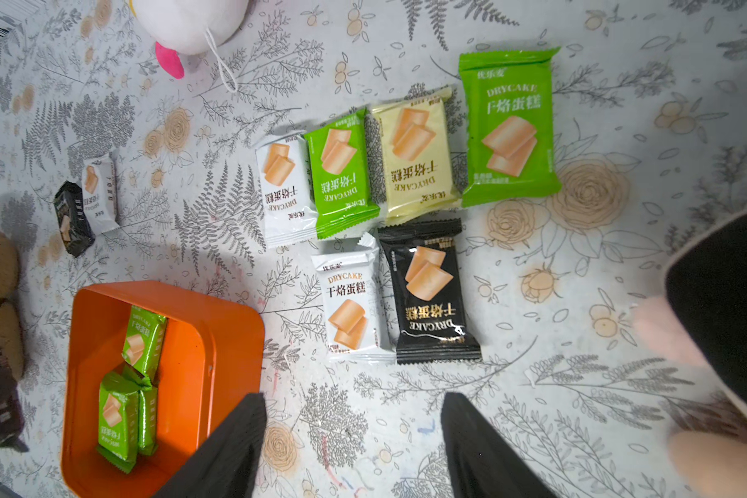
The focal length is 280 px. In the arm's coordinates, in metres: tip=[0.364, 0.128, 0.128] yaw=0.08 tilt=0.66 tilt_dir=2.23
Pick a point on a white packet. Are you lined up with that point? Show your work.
White packet: at (351, 302)
Going straight down, the gripper lands at: (411, 342)
Offset right in the picture ≈ -0.042 m
Offset up in the picture ≈ 0.022 m
Picture right, in the arm's axes = (cos(yaw), sin(yaw)) = (cos(0.08), sin(0.08)) = (0.997, 0.080)
Picture up, in the arm's axes = (-sin(yaw), cos(yaw)) = (-0.080, 0.997)
Move = offset right × picture right + offset up × picture up = -0.042 × (0.997, 0.080) + 0.022 × (-0.080, 0.997) = (-0.044, 0.019) m
Target = tip + move = (0.364, 0.128) + (-0.044, 0.019) = (0.320, 0.147) m
Length of the move = √((-0.044)² + 0.019²) = 0.048 m
Lined up (within 0.02 m)? 0.048 ≥ 0.02, so no
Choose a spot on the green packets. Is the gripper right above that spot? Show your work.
Green packets: at (118, 414)
Going straight down, the gripper lands at: (411, 342)
Offset right in the picture ≈ -0.291 m
Offset up in the picture ≈ -0.092 m
Picture right, in the arm's axes = (cos(yaw), sin(yaw)) = (cos(0.08), sin(0.08)) = (0.997, 0.080)
Picture up, in the arm's axes = (-sin(yaw), cos(yaw)) = (-0.080, 0.997)
Move = offset right × picture right + offset up × picture up = -0.291 × (0.997, 0.080) + (-0.092) × (-0.080, 0.997) = (-0.283, -0.115) m
Target = tip + move = (0.364, 0.128) + (-0.283, -0.115) = (0.081, 0.013) m
Length of the move = √((-0.283)² + (-0.115)²) = 0.305 m
Lined up (within 0.02 m)? 0.305 ≥ 0.02, so no
